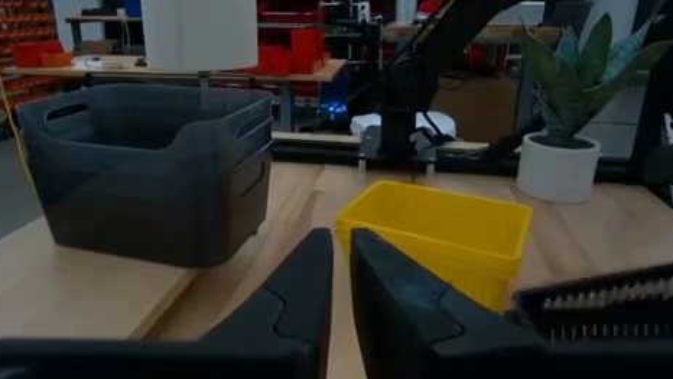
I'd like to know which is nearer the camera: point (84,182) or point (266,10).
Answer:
point (84,182)
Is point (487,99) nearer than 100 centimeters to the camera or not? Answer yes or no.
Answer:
No.
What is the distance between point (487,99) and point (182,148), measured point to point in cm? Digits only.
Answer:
232.9
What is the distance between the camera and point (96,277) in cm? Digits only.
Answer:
38.8
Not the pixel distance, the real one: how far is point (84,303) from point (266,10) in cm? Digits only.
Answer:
332.4
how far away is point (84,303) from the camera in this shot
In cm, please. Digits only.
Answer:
35.2
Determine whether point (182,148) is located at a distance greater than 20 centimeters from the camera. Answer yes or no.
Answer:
Yes.
